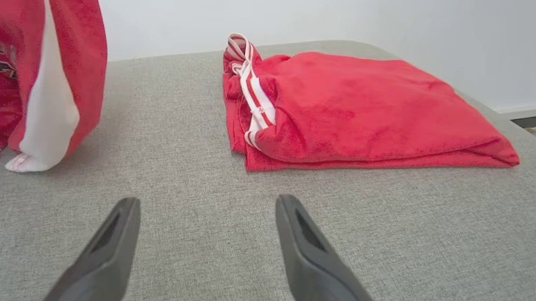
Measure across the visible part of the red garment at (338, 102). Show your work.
Physical size ≈ 19.9 cm
Edge pixels: (225, 102), (466, 102)
Size in the image = 466 − 225 = 241 px
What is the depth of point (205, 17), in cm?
60.2
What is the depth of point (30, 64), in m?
0.176
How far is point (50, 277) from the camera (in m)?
0.189
